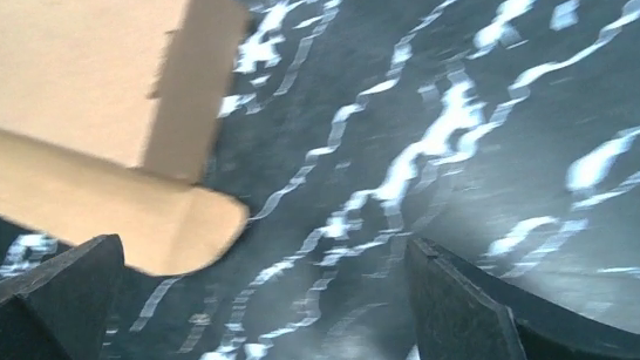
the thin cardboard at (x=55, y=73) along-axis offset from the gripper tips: 0.107 m
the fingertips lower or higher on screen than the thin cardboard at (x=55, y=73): lower
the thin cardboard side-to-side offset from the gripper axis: 0.096 m left
